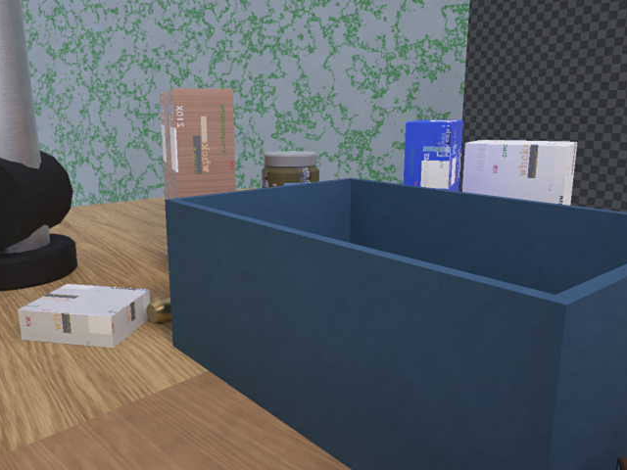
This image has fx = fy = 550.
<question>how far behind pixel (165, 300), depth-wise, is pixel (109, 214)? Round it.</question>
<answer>Around 51 cm, I think.</answer>
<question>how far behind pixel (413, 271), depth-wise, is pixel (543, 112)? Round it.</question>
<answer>Around 107 cm, I think.</answer>
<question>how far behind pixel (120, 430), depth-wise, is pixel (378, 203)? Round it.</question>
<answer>Around 19 cm, I think.</answer>
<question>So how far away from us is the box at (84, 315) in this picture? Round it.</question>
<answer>Depth: 43 cm.</answer>
